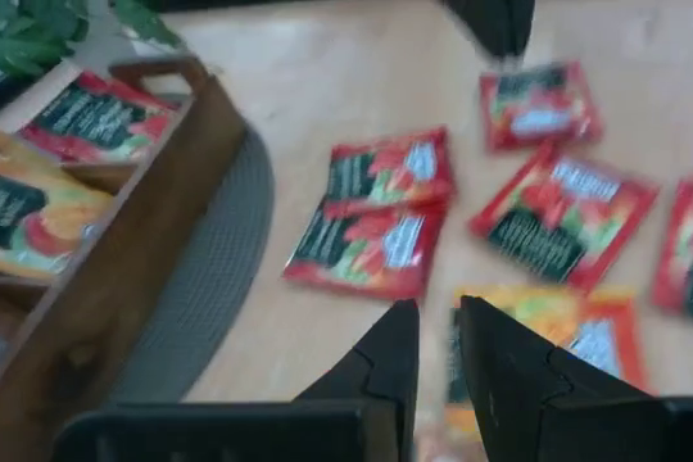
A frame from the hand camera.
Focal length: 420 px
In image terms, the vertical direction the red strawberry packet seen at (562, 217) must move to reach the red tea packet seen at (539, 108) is up.
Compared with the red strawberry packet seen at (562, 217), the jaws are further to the left in the image.
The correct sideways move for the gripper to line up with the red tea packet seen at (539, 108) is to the right.
